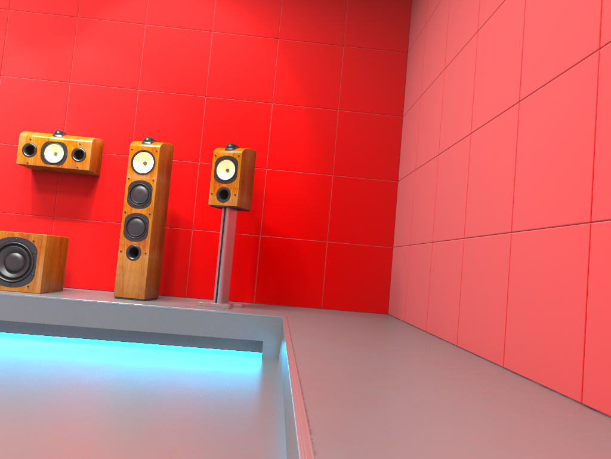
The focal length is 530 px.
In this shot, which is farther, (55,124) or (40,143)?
(55,124)

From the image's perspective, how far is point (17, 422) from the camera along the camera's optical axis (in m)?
1.65

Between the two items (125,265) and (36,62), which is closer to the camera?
(125,265)

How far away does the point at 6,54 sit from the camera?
153 inches

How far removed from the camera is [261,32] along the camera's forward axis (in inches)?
158

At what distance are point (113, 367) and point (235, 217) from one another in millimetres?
1299

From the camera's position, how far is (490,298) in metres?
2.11

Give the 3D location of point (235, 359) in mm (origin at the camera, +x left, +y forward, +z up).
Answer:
(392, 2987, -732)

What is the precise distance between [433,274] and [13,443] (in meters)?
2.11

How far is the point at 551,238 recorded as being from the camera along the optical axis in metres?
1.69

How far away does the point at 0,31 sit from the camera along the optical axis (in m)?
3.90

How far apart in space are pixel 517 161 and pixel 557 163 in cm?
29

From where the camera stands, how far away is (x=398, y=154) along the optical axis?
4016mm

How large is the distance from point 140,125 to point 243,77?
0.84m

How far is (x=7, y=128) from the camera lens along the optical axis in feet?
12.7

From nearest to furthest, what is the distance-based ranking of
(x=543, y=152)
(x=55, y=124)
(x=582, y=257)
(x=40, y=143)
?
(x=582, y=257)
(x=543, y=152)
(x=40, y=143)
(x=55, y=124)

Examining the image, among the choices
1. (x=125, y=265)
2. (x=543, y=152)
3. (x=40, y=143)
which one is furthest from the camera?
(x=40, y=143)

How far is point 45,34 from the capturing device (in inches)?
154

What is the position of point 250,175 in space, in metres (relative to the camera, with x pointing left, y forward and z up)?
(0.37, 3.51, 0.36)

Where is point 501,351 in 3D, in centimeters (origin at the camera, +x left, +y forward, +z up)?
(-73, 197, -45)

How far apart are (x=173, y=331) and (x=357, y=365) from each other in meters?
1.63

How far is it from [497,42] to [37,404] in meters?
2.30
